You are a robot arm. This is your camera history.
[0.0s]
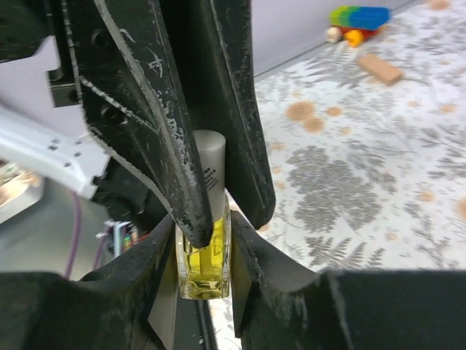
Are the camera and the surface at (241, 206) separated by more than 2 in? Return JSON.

{"answer": true}

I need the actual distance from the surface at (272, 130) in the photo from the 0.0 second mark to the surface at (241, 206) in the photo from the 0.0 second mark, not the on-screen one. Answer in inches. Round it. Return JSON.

{"answer_in": 18}

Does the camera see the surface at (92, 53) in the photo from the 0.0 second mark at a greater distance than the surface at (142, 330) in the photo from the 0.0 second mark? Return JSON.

{"answer": true}

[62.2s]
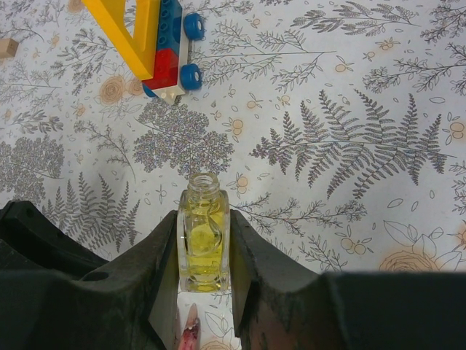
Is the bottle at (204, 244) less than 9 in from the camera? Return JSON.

{"answer": true}

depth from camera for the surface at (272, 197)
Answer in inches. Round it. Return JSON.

{"answer_in": 11}

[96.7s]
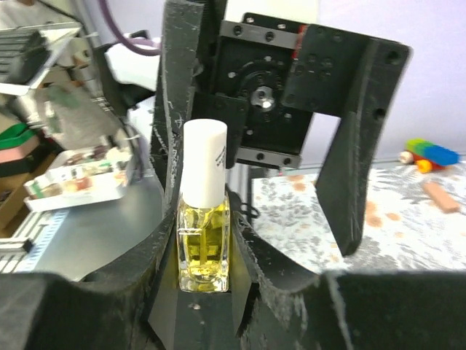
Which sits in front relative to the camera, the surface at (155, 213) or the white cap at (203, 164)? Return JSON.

{"answer": "white cap at (203, 164)"}

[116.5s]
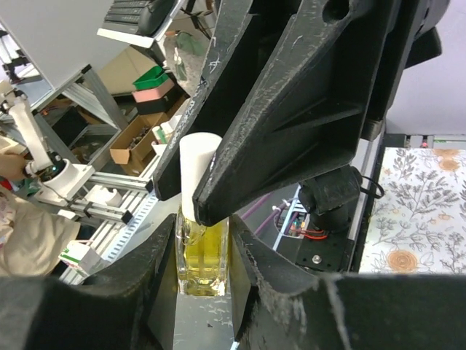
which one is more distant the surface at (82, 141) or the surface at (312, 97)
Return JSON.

{"answer": "surface at (82, 141)"}

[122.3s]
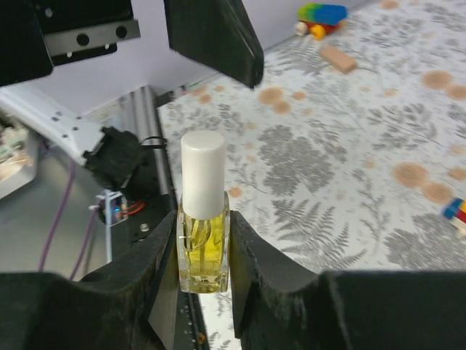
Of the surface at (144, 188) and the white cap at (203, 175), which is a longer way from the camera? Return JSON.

{"answer": "surface at (144, 188)"}

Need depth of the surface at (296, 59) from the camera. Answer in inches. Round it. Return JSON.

{"answer_in": 26}

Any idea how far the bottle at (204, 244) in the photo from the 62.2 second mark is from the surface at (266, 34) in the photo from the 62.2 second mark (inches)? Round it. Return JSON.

{"answer_in": 11}

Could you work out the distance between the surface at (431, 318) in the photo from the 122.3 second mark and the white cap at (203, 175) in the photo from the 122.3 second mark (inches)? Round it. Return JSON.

{"answer_in": 3}

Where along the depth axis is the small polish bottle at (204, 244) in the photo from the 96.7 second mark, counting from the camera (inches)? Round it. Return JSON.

{"answer_in": 5}

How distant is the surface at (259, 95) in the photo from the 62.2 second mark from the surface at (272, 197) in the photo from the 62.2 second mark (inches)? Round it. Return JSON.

{"answer_in": 4}

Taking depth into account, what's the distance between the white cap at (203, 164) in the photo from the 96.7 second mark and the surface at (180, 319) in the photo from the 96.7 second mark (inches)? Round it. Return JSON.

{"answer_in": 19}

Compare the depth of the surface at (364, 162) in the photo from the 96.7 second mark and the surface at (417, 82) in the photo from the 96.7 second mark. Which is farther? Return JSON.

{"answer": "surface at (417, 82) in the photo from the 96.7 second mark"}

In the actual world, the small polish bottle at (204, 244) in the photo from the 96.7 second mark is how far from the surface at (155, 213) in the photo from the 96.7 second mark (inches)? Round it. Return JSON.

{"answer_in": 25}

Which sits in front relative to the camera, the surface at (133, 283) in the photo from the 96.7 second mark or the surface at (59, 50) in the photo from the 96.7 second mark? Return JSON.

{"answer": "surface at (133, 283) in the photo from the 96.7 second mark"}

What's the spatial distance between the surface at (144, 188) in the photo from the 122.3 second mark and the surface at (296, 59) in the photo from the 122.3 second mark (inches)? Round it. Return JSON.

{"answer_in": 15}

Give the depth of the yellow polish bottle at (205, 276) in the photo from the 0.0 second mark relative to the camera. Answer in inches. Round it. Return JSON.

{"answer_in": 5}

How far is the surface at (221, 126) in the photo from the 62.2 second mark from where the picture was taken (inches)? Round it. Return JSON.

{"answer_in": 13}

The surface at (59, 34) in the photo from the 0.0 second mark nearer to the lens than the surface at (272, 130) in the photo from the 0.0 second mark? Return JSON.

{"answer": true}

